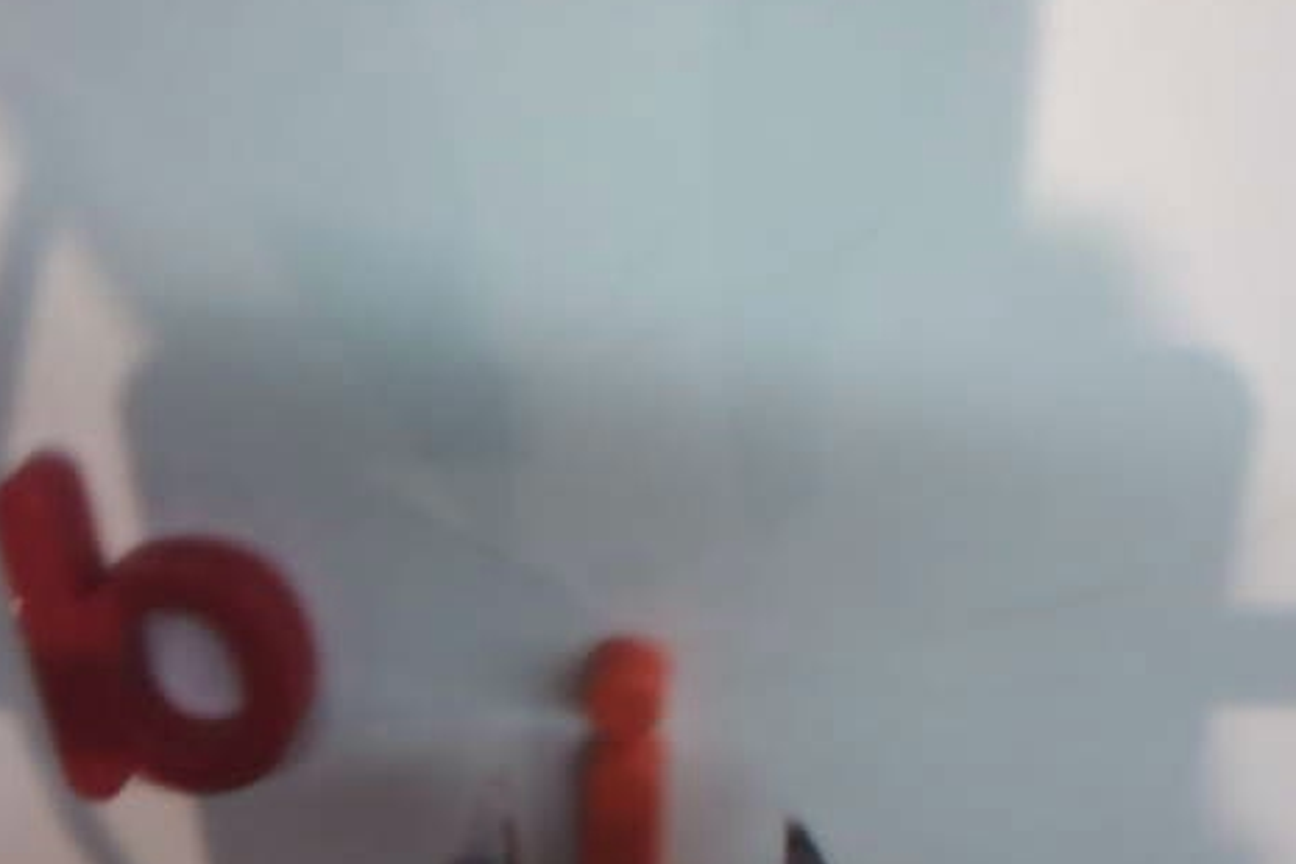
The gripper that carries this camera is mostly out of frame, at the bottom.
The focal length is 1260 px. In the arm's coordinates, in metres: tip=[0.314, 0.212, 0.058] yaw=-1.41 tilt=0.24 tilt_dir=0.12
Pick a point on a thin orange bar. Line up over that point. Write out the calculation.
Thin orange bar: pixel (625, 795)
Going straight down, the gripper lands at: (666, 684)
Gap right in the picture ≈ -0.004 m
Gap up in the picture ≈ -0.012 m
Picture right, in the arm's axes = (cos(yaw), sin(yaw)) = (cos(-1.41), sin(-1.41)) = (0.160, -0.987)
Picture up, in the arm's axes = (-sin(yaw), cos(yaw)) = (0.987, 0.160)
Move = gap right × picture right + gap up × picture up = -0.004 × (0.160, -0.987) + (-0.012) × (0.987, 0.160) = (-0.012, 0.002) m
New position = tip + move = (0.314, 0.212) + (-0.012, 0.002) = (0.302, 0.214) m
Length of the move = √((-0.012)² + 0.002²) = 0.012 m
Lined up before moving (within 0.02 m)? 0.012 < 0.02, so yes
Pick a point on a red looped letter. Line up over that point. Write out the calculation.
Red looped letter: pixel (146, 656)
Going straight down, the gripper lands at: (666, 684)
Gap right in the picture ≈ -0.047 m
Gap up in the picture ≈ 0.003 m
Picture right, in the arm's axes = (cos(yaw), sin(yaw)) = (cos(-1.41), sin(-1.41)) = (0.160, -0.987)
Picture up, in the arm's axes = (-sin(yaw), cos(yaw)) = (0.987, 0.160)
Move = gap right × picture right + gap up × picture up = -0.047 × (0.160, -0.987) + 0.003 × (0.987, 0.160) = (-0.005, 0.047) m
New position = tip + move = (0.314, 0.212) + (-0.005, 0.047) = (0.309, 0.259) m
Length of the move = √((-0.005)² + 0.047²) = 0.047 m
Lined up before moving (within 0.02 m)? 0.047 ≥ 0.02, so no
